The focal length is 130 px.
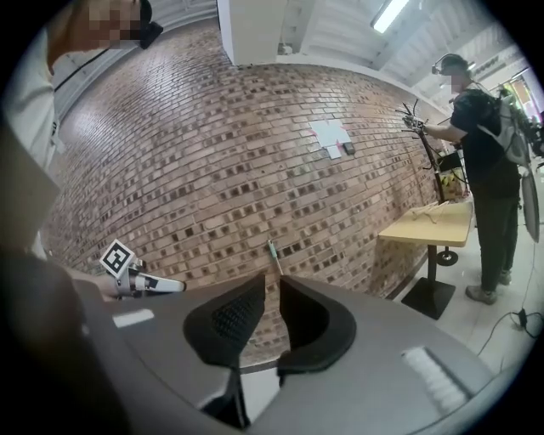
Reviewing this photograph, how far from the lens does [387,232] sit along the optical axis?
769 millimetres

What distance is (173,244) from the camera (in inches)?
25.52

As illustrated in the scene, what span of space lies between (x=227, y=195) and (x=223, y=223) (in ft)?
0.51

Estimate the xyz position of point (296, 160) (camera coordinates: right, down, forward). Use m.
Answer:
(0.149, -0.331, 0.759)

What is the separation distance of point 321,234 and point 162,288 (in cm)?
77.3

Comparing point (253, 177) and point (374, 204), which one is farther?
point (374, 204)

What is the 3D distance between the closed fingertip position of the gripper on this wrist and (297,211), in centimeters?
66.0

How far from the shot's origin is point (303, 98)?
793 millimetres

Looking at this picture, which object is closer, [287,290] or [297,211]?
[287,290]

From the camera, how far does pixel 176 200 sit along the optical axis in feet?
2.17

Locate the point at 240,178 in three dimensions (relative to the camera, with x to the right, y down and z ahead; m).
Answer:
(-0.185, -0.198, 0.713)

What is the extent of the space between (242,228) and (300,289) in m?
0.65

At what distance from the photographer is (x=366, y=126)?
33.81 inches

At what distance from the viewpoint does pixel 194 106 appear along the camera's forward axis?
693mm

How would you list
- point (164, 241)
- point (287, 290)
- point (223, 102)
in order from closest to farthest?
1. point (287, 290)
2. point (164, 241)
3. point (223, 102)

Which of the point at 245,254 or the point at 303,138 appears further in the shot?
the point at 303,138

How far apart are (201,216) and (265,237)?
0.38 metres

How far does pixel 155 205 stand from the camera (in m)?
0.64

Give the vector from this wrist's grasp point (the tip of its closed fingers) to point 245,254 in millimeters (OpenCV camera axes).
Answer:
(-146, 180, 590)

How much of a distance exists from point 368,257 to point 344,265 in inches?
8.83

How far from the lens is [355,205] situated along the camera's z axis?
796mm

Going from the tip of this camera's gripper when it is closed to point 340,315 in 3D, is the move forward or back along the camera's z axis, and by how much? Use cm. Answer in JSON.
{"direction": "back", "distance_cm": 5.8}

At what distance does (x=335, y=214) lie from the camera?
0.77 meters

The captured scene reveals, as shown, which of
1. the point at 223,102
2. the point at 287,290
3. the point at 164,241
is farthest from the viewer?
the point at 223,102

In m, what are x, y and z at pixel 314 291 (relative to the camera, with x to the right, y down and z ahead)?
(0.028, 0.052, 0.075)

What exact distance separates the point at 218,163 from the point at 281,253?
0.65 m

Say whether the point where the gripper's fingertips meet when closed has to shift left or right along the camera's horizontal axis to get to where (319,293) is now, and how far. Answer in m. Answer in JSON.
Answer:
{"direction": "right", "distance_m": 0.037}
